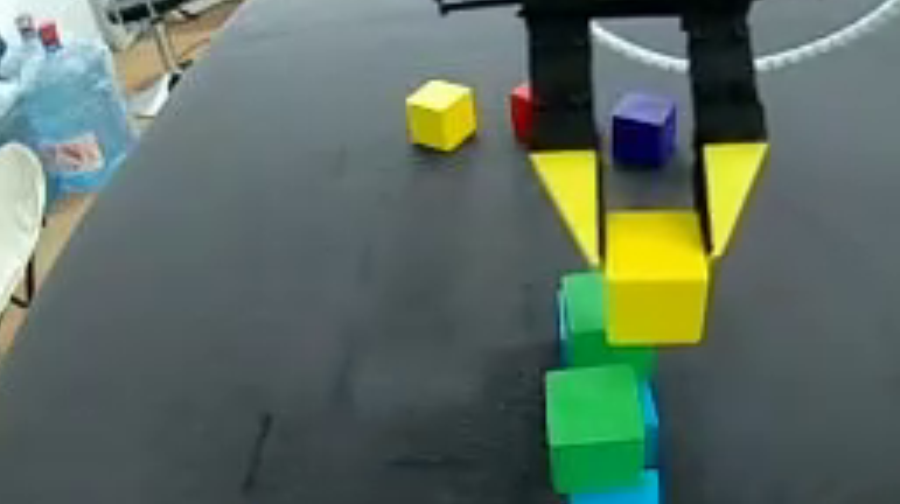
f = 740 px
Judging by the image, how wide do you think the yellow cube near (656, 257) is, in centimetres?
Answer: 2.9 centimetres
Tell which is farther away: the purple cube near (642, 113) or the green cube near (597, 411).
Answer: The purple cube
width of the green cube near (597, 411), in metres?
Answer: 0.030 metres
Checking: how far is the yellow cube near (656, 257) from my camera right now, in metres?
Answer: 0.221 metres
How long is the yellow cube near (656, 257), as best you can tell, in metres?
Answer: 0.042 metres
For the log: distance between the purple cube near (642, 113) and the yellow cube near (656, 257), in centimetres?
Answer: 21.3 centimetres
